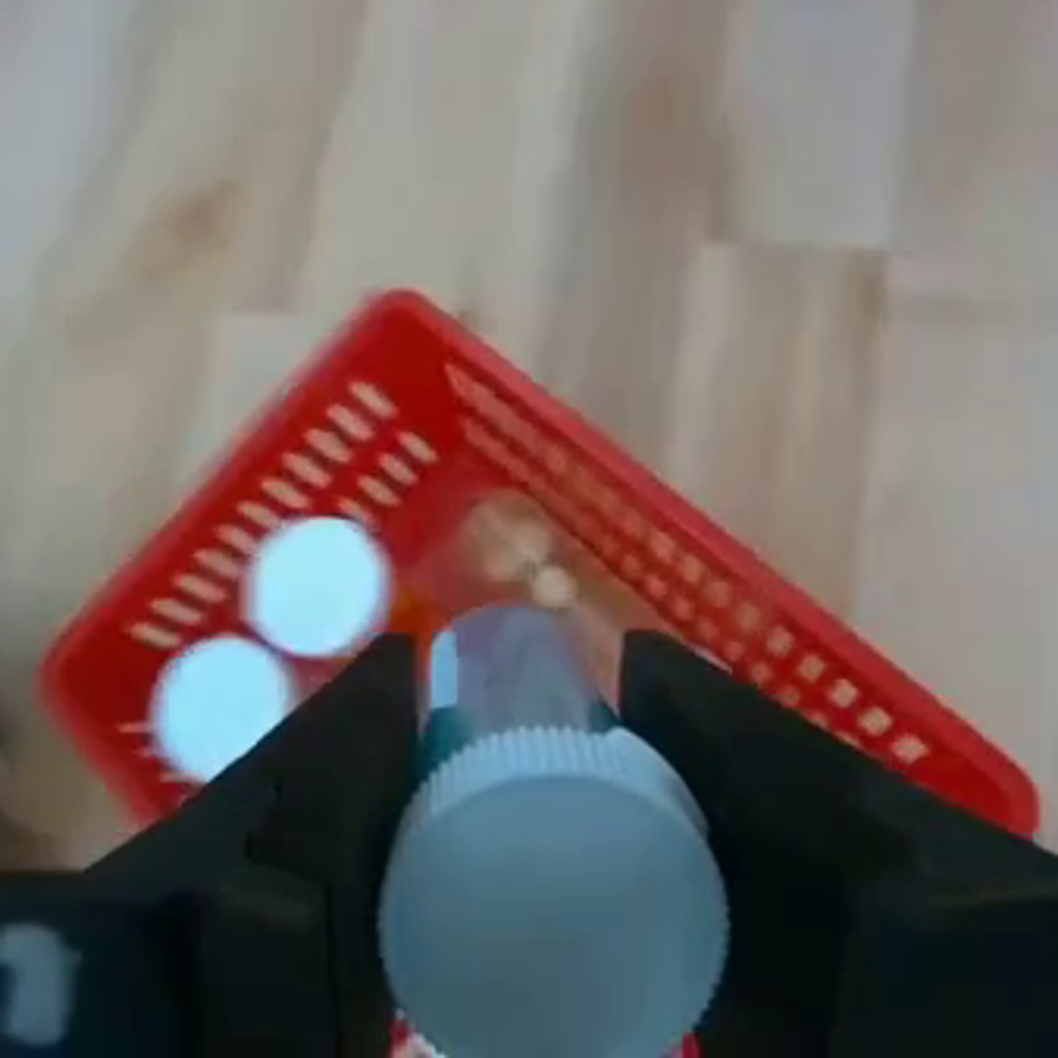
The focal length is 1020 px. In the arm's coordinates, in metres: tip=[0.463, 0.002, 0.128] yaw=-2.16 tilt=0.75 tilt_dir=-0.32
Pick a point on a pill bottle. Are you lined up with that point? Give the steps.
Pill bottle: at (521, 683)
Spot straight below the gripper: (533, 683)
Offset right in the picture ≈ 0.003 m
Offset up in the picture ≈ -0.004 m
Picture right, in the arm's axes = (cos(yaw), sin(yaw)) = (cos(-2.16), sin(-2.16)) = (-0.556, -0.831)
Picture up, in the arm's axes = (-sin(yaw), cos(yaw)) = (0.831, -0.556)
Move = offset right × picture right + offset up × picture up = 0.003 × (-0.556, -0.831) + (-0.004) × (0.831, -0.556) = (-0.005, 0.000) m
New position = tip + move = (0.463, 0.002) + (-0.005, 0.000) = (0.458, 0.002) m
Distance to move = √((-0.005)² + 0.000²) = 0.005 m
Lined up (within 0.02 m)? 0.005 < 0.02, so yes
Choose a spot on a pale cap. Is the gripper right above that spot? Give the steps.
Pale cap: at (549, 878)
Spot straight below the gripper: (533, 683)
Offset right in the picture ≈ 0.007 m
Offset up in the picture ≈ -0.021 m
Picture right, in the arm's axes = (cos(yaw), sin(yaw)) = (cos(-2.16), sin(-2.16)) = (-0.556, -0.831)
Picture up, in the arm's axes = (-sin(yaw), cos(yaw)) = (0.831, -0.556)
Move = offset right × picture right + offset up × picture up = 0.007 × (-0.556, -0.831) + (-0.021) × (0.831, -0.556) = (-0.021, 0.006) m
New position = tip + move = (0.463, 0.002) + (-0.021, 0.006) = (0.442, 0.008) m
Distance to move = √((-0.021)² + 0.006²) = 0.022 m
Lined up (within 0.02 m)? 0.022 ≥ 0.02, so no
